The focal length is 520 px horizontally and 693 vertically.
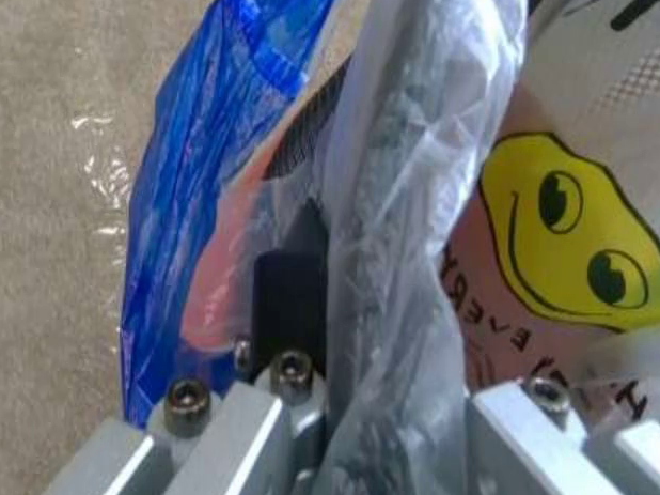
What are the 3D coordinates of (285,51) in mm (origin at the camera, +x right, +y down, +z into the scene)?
(-13, -41, 145)

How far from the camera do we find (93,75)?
509 millimetres

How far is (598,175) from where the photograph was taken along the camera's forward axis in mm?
206

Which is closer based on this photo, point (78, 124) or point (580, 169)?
point (580, 169)

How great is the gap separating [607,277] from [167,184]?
167mm

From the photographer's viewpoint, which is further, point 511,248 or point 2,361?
point 2,361

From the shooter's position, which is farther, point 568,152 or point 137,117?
point 137,117

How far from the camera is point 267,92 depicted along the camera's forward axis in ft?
0.48

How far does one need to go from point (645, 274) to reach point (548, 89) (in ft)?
0.20

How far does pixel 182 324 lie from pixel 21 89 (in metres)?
0.42

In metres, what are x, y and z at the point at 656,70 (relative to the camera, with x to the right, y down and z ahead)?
(0.111, -0.046, 0.189)

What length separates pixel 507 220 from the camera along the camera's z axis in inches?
9.05

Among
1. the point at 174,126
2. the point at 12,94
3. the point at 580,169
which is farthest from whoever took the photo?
the point at 12,94

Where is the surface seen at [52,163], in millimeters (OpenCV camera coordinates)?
(-258, -59, 461)

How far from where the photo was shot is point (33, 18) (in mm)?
501

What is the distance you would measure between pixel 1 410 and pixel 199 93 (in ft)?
1.12

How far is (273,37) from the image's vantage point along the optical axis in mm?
145

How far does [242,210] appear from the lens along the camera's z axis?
15.1 centimetres

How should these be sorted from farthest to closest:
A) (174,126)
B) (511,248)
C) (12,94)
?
(12,94)
(511,248)
(174,126)

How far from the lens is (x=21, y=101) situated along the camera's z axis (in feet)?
1.53

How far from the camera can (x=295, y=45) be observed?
5.69 inches

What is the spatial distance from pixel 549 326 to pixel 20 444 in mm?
377
